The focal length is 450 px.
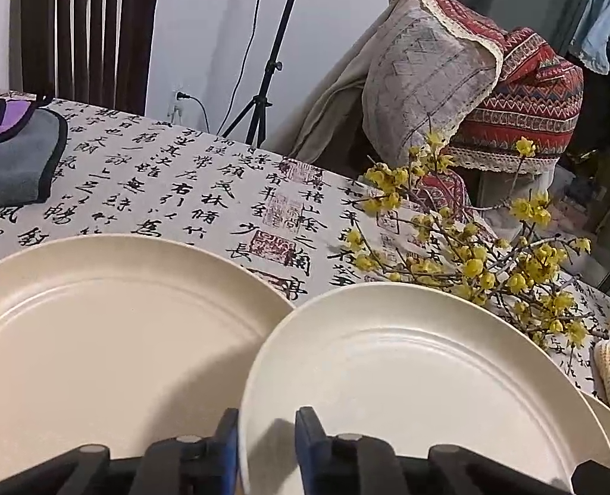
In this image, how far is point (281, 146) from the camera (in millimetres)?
1148

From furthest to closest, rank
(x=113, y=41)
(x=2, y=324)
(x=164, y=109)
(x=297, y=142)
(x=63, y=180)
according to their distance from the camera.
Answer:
(x=164, y=109), (x=297, y=142), (x=113, y=41), (x=63, y=180), (x=2, y=324)

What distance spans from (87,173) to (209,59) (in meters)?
1.38

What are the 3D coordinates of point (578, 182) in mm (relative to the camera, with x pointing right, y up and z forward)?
(2426, 660, 3399)

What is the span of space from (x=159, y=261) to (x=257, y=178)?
183 millimetres

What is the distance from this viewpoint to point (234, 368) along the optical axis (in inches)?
8.74

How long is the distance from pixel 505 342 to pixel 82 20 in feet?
2.44

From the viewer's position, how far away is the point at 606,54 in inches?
74.61

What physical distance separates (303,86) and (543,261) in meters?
1.38

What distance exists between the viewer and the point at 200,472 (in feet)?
0.29

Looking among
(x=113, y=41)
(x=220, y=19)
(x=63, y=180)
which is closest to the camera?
(x=63, y=180)

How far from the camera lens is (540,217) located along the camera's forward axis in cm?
29.3

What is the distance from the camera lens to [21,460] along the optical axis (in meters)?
0.14

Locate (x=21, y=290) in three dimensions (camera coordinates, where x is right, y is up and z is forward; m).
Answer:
(-0.146, -0.018, 0.196)

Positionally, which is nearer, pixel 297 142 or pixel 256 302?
pixel 256 302

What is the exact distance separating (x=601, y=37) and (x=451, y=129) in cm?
204.8

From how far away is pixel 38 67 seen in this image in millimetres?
523

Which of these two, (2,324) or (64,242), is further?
(64,242)

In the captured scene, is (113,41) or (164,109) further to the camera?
(164,109)

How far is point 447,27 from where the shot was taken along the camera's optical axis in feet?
2.55

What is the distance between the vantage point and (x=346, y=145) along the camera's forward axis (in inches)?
40.87

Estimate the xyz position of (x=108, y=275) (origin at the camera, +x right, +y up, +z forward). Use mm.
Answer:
(-109, -13, 230)

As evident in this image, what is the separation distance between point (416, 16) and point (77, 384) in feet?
2.93
